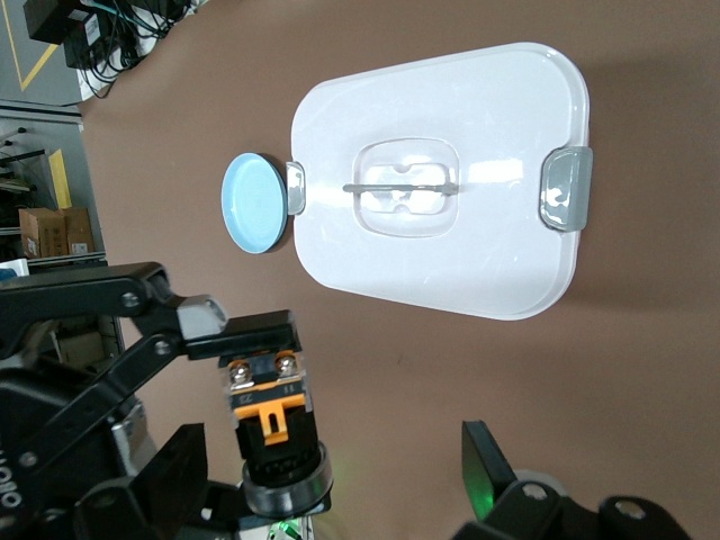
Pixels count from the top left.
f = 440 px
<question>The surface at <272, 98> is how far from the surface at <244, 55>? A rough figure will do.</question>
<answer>My estimate is 4 in.</answer>
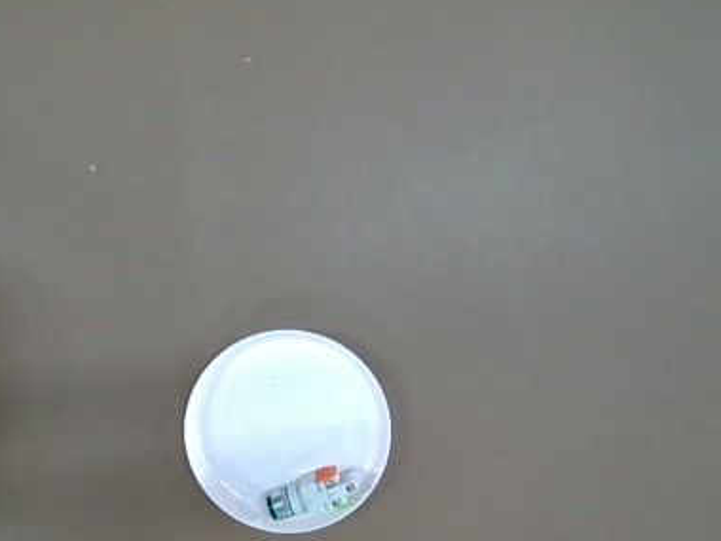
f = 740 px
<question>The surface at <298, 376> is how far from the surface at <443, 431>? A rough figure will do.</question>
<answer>My estimate is 6 in.</answer>
